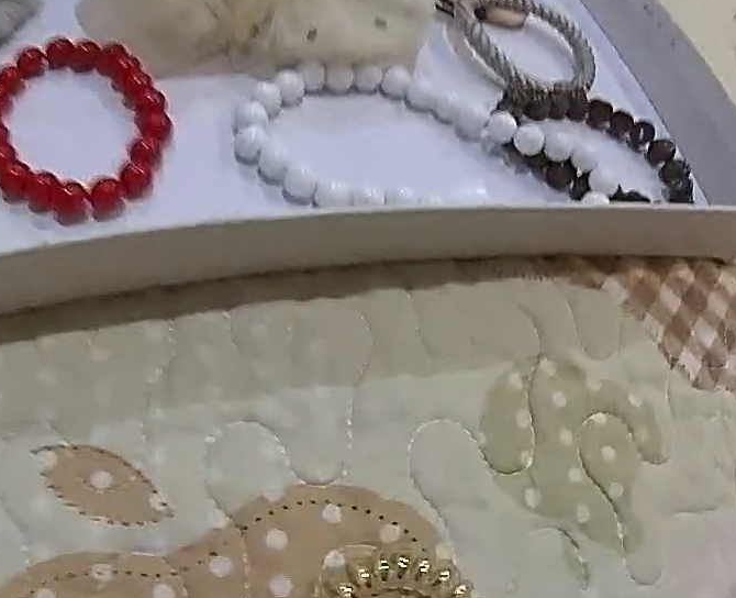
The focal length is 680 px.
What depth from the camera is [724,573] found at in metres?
0.164

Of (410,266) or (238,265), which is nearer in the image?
(238,265)

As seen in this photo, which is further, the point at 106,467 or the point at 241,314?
the point at 241,314

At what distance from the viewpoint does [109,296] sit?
0.160 metres

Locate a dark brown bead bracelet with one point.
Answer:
(601,147)

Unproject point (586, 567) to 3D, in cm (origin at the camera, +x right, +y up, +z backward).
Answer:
(5.6, -6.5, -15.4)

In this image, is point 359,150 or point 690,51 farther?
point 690,51

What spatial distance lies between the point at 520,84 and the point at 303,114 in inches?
3.13

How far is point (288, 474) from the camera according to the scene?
14.8 cm

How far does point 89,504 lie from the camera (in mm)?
133

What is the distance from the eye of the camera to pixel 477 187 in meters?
0.206

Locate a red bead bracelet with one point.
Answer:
[74,128]

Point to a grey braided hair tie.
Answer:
(517, 40)

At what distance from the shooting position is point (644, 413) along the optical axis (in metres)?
0.182

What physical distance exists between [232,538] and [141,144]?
0.107m

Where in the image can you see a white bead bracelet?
(358,131)

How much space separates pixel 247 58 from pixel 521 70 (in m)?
0.094

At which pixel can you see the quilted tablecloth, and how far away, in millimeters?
[556,452], 168 millimeters

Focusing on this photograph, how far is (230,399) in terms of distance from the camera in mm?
154

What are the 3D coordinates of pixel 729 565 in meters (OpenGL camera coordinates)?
(0.107, -0.070, -0.165)

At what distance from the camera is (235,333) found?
0.536 feet

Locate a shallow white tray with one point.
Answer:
(225, 264)

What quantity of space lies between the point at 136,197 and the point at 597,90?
0.181 meters
